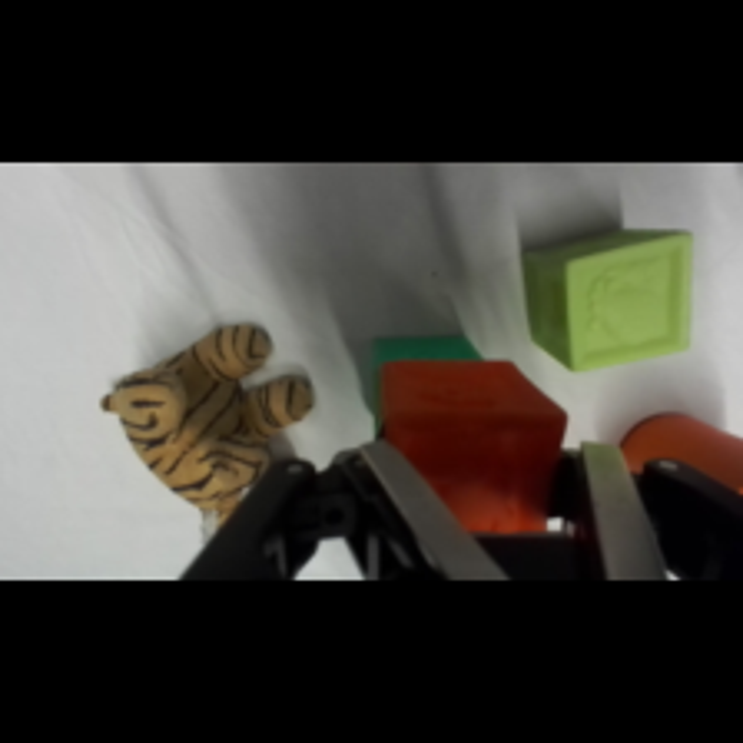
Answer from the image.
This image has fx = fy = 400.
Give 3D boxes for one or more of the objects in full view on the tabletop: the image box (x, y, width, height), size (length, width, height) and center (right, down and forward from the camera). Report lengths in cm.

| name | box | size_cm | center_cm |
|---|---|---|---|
| teal green block | [524, 232, 169, 140] | [5.9, 5.8, 5.0] | [11.4, -3.8, 20.4] |

